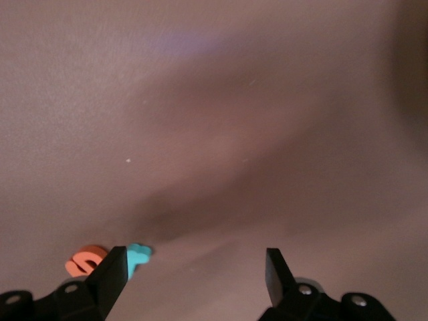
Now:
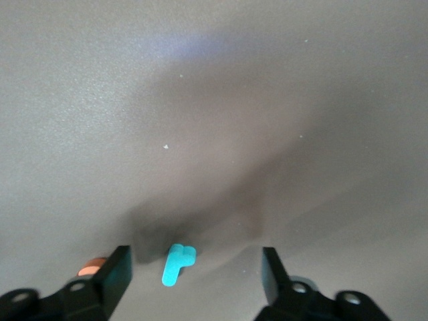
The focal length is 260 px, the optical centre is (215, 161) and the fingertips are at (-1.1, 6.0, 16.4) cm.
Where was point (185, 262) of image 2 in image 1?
[139, 260]
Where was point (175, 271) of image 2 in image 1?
[130, 267]
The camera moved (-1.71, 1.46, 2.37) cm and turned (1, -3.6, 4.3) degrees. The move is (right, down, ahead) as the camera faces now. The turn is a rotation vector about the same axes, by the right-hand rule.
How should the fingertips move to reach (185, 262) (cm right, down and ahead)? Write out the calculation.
Match in image 1: (139, 260)
Lens distortion: small, but the parallax is too slight for a reliable depth
Estimated depth ≈ 15.2 cm
Right of the camera = (x - centre x) × depth / focal length = (185 - 215) × 15.2 / 260 = -1.8 cm
Down from the camera = (y - centre y) × depth / focal length = (262 - 161) × 15.2 / 260 = 5.9 cm
From the fingertips = (right, down, depth) - fingertips = (-1.8, 5.9, 15.2) - (-1.1, 6.0, 16.4) = (-0.7, -0.1, -1.2) cm
If I closed now, would that point be between the fingertips? yes
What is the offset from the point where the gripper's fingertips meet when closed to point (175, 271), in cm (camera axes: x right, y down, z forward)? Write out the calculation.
Match in image 1: (130, 267)
Lens distortion: small
With the camera's turn undone = (130, 267) rotated by (-1, 3.6, -4.3) degrees = (155, 276)
Disparity in x = 155 - 175 = -20 px
Pixels from centre = 155 - 215 = -60 px
Depth = (focal length × move right - pixels from centre × move ahead) / disparity = (260 × (-1.71) - (-60) × 2.37) / (-20) = (-444.6 - (-142.2)) / (-20) = -302.4 / (-20) = 15.1 cm
Right of the camera = (x - centre x) × depth / focal length = (175 - 215) × 15.1 / 260 = -2.3 cm
Down from the camera = (y - centre y) × depth / focal length = (271 - 161) × 15.1 / 260 = 6.4 cm
From the fingertips = (right, down, depth) - fingertips = (-2.3, 6.4, 15.1) - (-1.1, 6.0, 16.4) = (-1.2, 0.4, -1.3) cm
If I closed now, would that point be between the fingertips? yes
